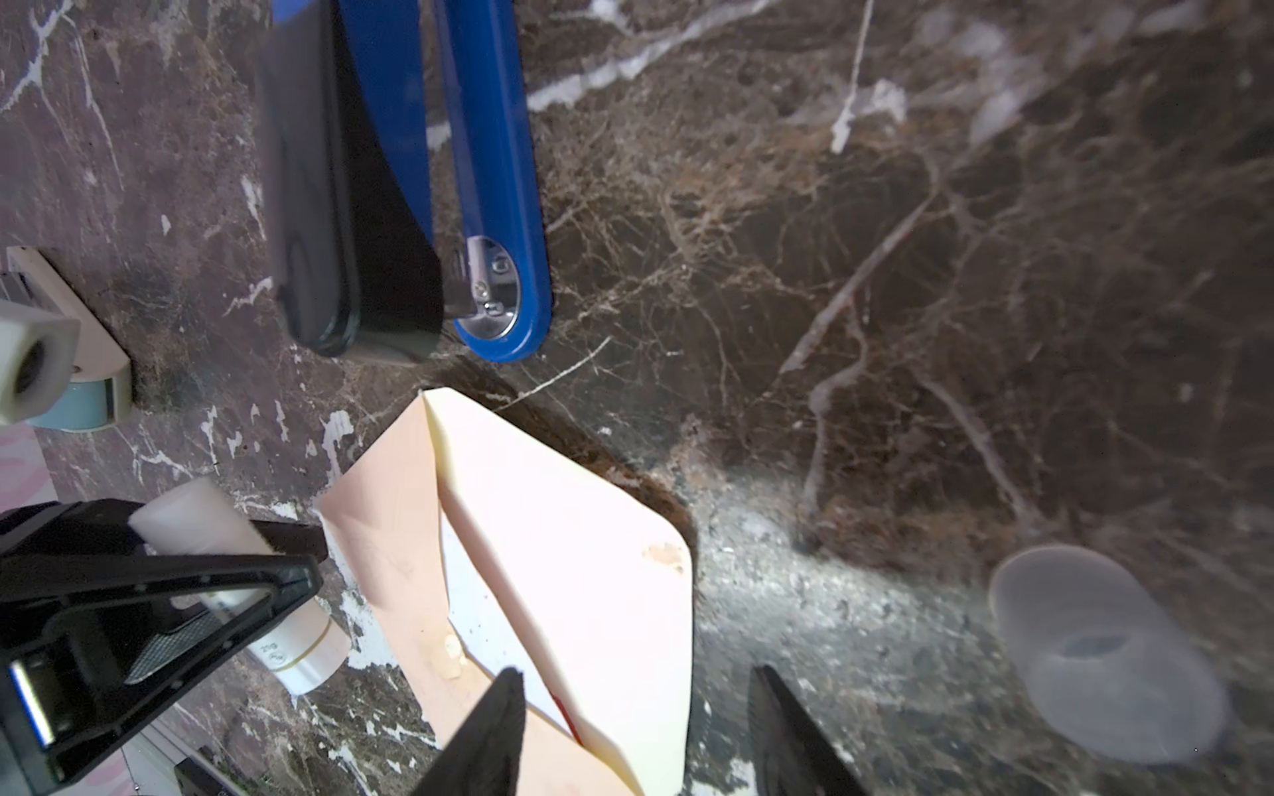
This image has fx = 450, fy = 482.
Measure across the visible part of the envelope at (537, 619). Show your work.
Real size ≈ 17.7 cm
Edge pixels: (334, 484), (687, 720)
Apparent size = √((687 − 334)² + (720 − 484)²) = 425 px
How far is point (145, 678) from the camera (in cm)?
15.2
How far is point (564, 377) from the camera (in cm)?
14.0
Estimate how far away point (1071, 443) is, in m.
0.089
